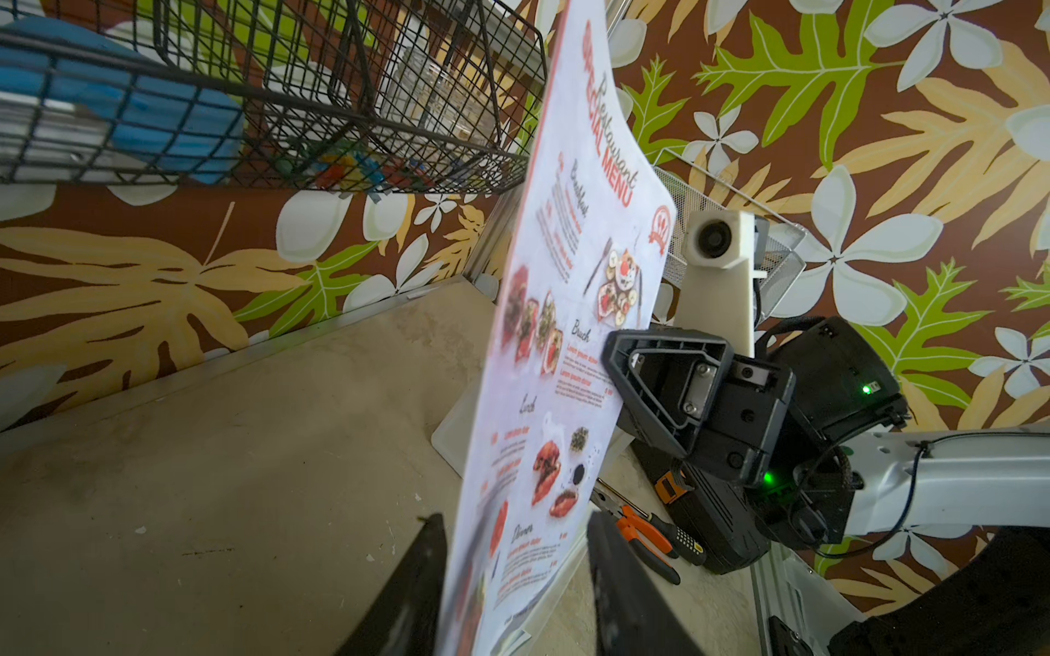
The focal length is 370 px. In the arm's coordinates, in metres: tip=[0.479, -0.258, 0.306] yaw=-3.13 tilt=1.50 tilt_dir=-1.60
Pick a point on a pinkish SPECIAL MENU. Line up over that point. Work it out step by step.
Pinkish SPECIAL MENU: pixel (596, 220)
Spot straight below the gripper: (493, 564)
Offset right in the picture ≈ -0.003 m
Offset up in the picture ≈ 0.074 m
Picture right, in the arm's axes = (cos(yaw), sin(yaw)) = (cos(-3.13), sin(-3.13)) = (-1.000, -0.012)
Picture up, in the arm's axes = (-sin(yaw), cos(yaw)) = (0.012, -1.000)
Move = offset right × picture right + offset up × picture up = -0.003 × (-1.000, -0.012) + 0.074 × (0.012, -1.000) = (0.004, -0.074) m
New position = tip + move = (0.479, -0.258) + (0.004, -0.074) = (0.483, -0.332) m
Length of the move = √(0.004² + (-0.074)²) = 0.074 m
Lined up before the move (within 0.02 m)? 0.074 ≥ 0.02, so no
